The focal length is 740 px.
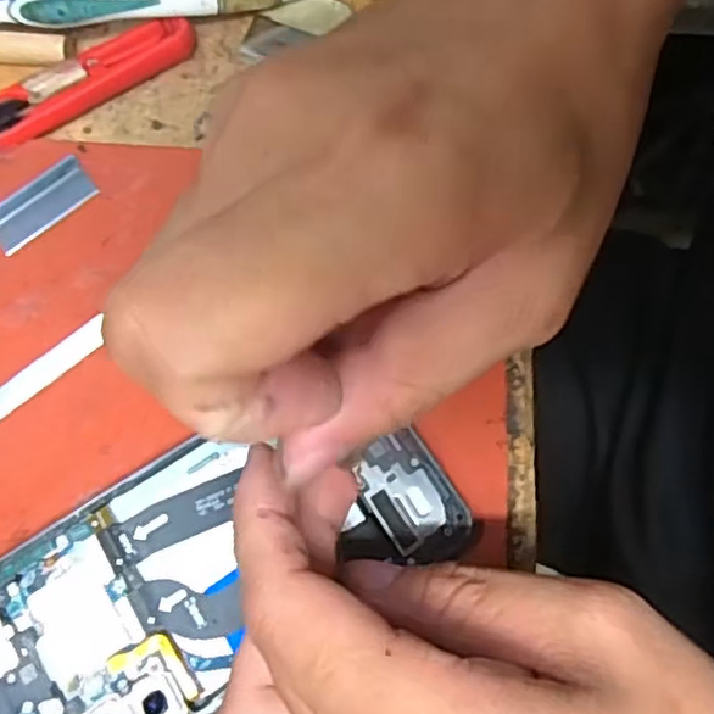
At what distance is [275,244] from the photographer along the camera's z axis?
0.111 metres

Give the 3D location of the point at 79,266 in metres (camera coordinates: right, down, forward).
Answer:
(-0.095, -0.031, 0.249)

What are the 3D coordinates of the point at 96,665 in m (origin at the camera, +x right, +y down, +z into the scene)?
(-0.073, 0.085, 0.214)

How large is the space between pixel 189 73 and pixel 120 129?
35mm

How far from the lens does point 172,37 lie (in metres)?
0.268

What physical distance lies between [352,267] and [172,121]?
0.186 meters

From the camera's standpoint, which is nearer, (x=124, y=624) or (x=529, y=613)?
(x=529, y=613)

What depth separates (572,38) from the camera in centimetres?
14.3

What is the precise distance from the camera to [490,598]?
7.17 inches

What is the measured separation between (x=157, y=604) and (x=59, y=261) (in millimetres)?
117

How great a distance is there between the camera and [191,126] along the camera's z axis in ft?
0.886

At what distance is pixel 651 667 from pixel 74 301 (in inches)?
7.67

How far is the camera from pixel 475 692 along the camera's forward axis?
14.9 centimetres

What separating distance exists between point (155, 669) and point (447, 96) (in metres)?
0.174

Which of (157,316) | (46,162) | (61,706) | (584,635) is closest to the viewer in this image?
(157,316)

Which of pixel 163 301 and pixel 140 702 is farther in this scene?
pixel 140 702

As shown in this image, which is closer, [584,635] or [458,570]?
[584,635]

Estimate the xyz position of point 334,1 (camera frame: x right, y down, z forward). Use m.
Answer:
(-0.009, -0.141, 0.284)

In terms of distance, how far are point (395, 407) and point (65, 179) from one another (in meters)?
0.166

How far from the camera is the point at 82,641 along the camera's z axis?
0.214 meters

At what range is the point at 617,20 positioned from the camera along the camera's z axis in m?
0.151

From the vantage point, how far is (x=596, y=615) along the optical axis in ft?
0.559

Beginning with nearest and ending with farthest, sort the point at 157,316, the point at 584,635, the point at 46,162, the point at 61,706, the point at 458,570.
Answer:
1. the point at 157,316
2. the point at 584,635
3. the point at 458,570
4. the point at 61,706
5. the point at 46,162
